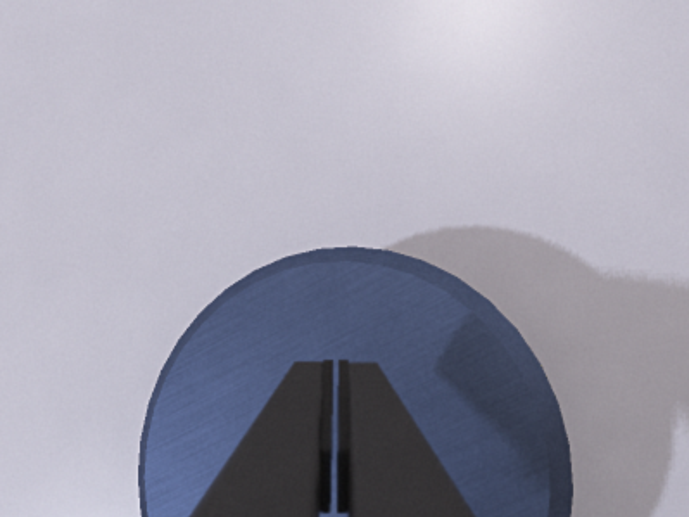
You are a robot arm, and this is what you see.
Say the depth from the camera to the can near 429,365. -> 11.3 centimeters.
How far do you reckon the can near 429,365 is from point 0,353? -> 13.3 centimeters.
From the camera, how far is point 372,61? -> 17.0 centimeters.
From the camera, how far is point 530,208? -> 15.0 centimeters.
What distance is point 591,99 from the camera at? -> 15.3 centimeters.
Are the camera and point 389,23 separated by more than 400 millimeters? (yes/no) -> No.
